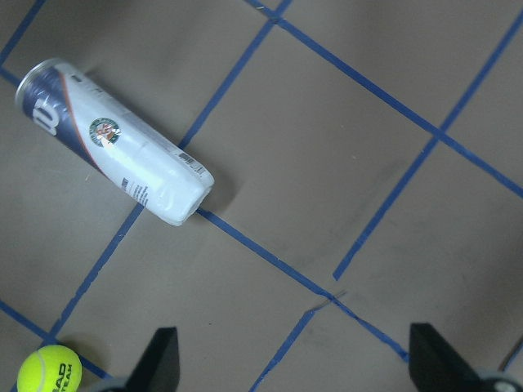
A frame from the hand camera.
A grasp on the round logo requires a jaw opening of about 0.03 m.
